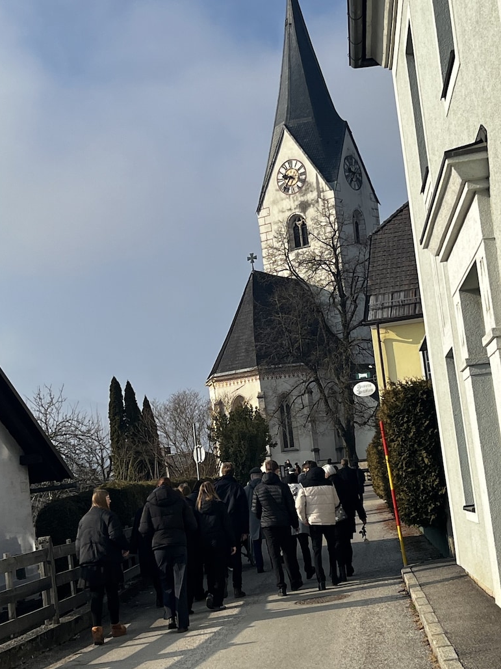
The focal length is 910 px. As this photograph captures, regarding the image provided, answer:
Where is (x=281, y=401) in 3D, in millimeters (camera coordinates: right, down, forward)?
(1742, 3797, 51761)

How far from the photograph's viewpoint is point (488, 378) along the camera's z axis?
26.9 feet

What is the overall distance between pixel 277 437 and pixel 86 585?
142ft

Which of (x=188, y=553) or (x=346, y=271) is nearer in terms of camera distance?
(x=188, y=553)

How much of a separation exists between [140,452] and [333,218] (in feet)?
67.0

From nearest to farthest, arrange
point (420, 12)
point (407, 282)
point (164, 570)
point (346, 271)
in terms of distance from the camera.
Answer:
point (420, 12) < point (164, 570) < point (407, 282) < point (346, 271)

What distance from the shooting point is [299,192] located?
62.0 meters

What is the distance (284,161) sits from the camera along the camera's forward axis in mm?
63271

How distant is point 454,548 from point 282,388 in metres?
40.2

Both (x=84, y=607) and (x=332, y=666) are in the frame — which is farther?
(x=84, y=607)

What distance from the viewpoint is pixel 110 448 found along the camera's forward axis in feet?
171

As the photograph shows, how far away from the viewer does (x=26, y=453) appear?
15354mm

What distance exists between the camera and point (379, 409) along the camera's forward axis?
15400mm

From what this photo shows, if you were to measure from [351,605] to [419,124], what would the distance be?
590 centimetres

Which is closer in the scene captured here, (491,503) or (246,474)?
(491,503)

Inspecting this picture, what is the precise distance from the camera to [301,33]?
209 feet

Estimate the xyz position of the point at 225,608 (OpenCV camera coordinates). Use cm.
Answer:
(-32, 351, 1164)

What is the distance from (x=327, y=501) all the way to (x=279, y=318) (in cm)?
3707

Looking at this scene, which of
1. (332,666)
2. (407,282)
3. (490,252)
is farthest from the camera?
(407,282)

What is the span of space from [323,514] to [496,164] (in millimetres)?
7476

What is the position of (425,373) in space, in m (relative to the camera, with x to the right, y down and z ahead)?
(4.56, 1.02, 23.59)

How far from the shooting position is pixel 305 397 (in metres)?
51.9

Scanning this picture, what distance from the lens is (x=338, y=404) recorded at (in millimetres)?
45632
